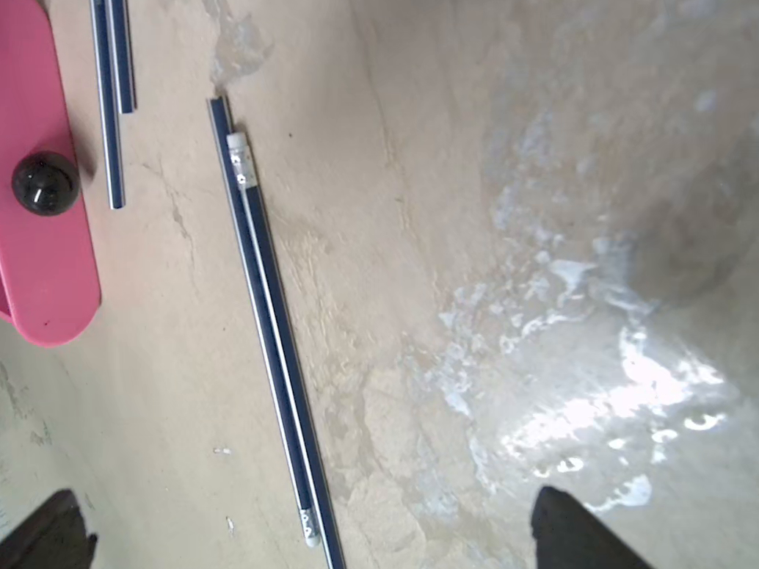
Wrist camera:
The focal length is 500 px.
(1) Measure the sideways offset of the shiny black ball knob seen at (45, 175) from the jaws. Answer in a sentence.
Solution: Measured sideways from the fingers, the position of the shiny black ball knob seen at (45, 175) is 132 mm to the left.
(2) How much higher or lower than the tool line is the shiny black ball knob seen at (45, 175), as seen by the wrist camera? Answer in a sentence.
Solution: To line the gripper up with the shiny black ball knob seen at (45, 175) in its own frame, it must move 6 mm up.
(3) Suppose you drive the end effector forward by 270 mm. Would you still come up short of the shiny black ball knob seen at (45, 175)?
Solution: no
